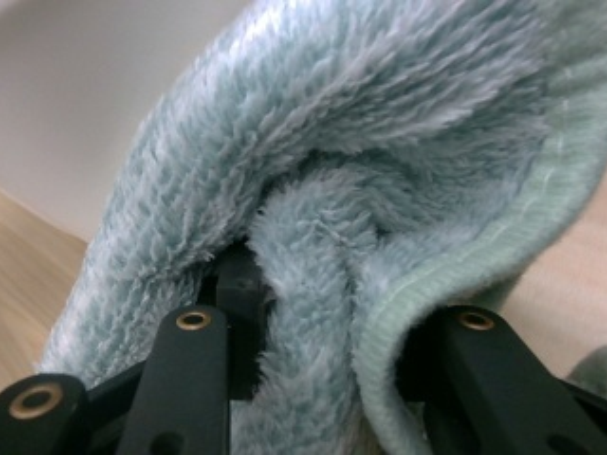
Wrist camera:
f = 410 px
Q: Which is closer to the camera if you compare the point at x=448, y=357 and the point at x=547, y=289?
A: point at x=448, y=357
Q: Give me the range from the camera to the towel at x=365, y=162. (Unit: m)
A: 0.075
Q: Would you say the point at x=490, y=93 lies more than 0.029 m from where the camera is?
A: Yes.
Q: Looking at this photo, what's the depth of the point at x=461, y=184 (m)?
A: 0.071
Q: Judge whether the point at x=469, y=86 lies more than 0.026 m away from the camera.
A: Yes.
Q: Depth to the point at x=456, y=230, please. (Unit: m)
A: 0.072
